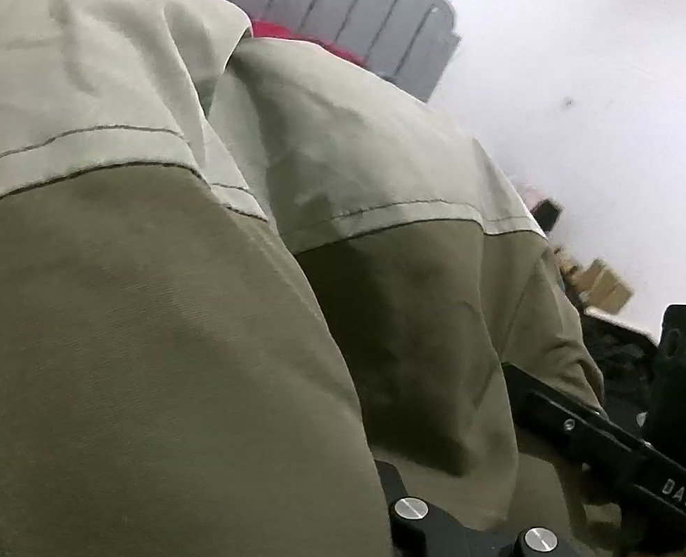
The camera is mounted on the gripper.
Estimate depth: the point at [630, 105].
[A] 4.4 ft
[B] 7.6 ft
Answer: B
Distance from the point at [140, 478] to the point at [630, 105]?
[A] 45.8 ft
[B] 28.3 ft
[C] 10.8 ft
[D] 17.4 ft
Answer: C
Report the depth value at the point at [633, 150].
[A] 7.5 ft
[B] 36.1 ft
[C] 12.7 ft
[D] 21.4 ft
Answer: A
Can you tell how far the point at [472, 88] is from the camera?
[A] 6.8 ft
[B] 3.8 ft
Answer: A
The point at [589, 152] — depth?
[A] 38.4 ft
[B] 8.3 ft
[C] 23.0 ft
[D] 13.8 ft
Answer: B
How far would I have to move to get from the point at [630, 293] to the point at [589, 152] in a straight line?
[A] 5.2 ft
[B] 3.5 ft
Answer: B
